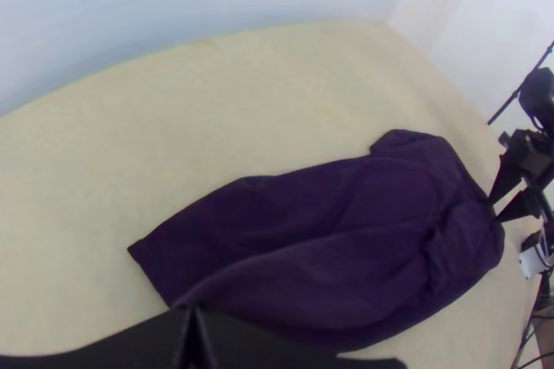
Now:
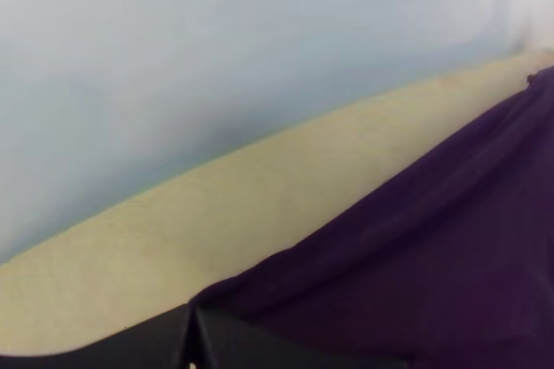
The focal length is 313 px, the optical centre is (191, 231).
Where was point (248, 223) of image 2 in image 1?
[16, 142]
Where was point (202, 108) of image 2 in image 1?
[3, 84]
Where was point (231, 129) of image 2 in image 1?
[22, 95]
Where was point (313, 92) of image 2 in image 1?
[76, 68]
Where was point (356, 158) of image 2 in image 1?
[84, 102]
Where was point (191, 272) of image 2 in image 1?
out of view
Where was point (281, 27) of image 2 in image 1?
[47, 33]
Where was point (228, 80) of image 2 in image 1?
[16, 67]
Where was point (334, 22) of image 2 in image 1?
[85, 23]
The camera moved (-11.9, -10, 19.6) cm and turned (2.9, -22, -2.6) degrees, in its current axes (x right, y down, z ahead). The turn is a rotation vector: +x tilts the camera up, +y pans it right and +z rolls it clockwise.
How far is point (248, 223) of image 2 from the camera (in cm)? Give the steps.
Same point in image 1: (16, 142)
Lens distortion: too large to triangulate
Depth ≈ 22.9 cm
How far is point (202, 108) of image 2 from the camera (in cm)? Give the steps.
Same point in image 1: (3, 84)
Lens distortion: too large to triangulate
Depth ≈ 25.2 cm
